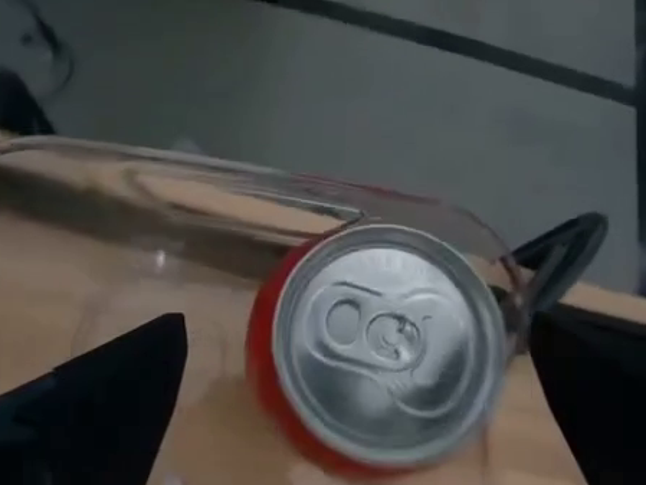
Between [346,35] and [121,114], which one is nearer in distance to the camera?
[121,114]

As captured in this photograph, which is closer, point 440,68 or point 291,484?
point 291,484

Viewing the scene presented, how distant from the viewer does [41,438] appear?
57mm

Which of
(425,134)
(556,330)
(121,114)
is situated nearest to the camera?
(556,330)

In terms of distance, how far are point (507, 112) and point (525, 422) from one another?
1.066 m

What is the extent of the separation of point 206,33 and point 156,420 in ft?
3.456

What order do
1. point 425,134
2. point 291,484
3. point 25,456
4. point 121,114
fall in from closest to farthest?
point 25,456 < point 291,484 < point 121,114 < point 425,134

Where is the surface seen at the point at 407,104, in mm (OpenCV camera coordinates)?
(196, -321, 1101)

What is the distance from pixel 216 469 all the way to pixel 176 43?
962 mm

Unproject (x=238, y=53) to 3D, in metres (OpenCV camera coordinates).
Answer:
(-0.184, -0.408, 1.010)

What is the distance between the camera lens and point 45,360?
0.213 metres

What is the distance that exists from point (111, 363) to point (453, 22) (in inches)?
53.86

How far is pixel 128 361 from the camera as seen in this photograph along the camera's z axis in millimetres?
79

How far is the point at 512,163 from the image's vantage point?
3.672ft

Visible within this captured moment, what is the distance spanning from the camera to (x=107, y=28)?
95.2 centimetres

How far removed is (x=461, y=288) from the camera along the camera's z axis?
0.410 feet

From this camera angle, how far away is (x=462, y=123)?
44.02 inches

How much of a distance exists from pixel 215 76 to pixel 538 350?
0.986 metres

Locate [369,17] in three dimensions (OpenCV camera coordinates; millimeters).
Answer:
(116, -569, 1197)

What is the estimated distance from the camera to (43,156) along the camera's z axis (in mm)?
235

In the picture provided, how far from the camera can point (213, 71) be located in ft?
3.209

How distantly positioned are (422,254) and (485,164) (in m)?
1.044

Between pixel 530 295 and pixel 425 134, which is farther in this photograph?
pixel 425 134
